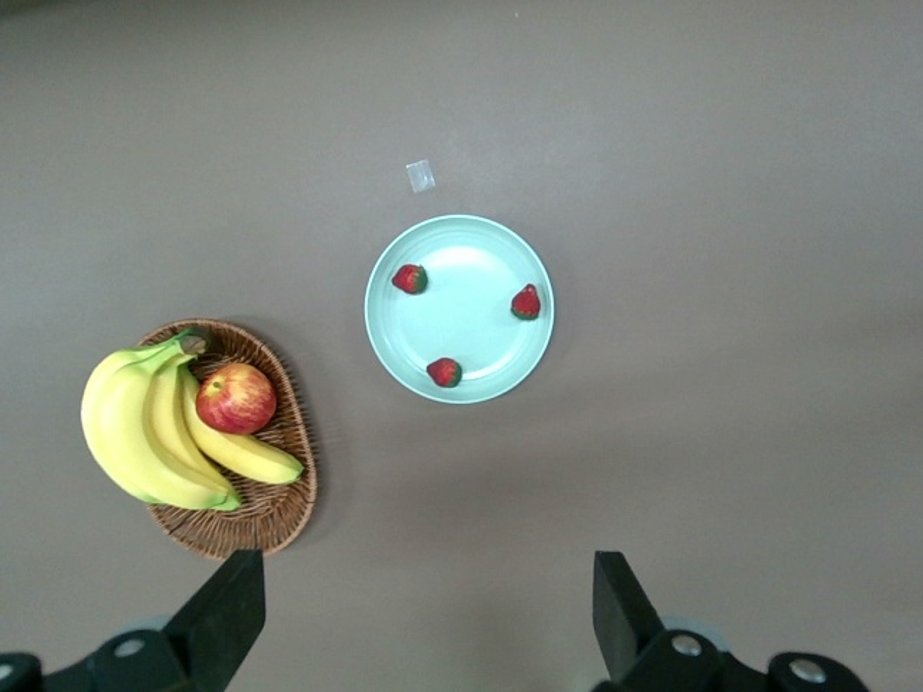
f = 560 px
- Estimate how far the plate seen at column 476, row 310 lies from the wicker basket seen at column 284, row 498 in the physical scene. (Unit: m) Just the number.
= 0.306
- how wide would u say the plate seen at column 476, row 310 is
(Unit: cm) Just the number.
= 19.9
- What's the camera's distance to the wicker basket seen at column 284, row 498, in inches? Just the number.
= 25.1
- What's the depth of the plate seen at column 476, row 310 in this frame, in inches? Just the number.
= 23.7
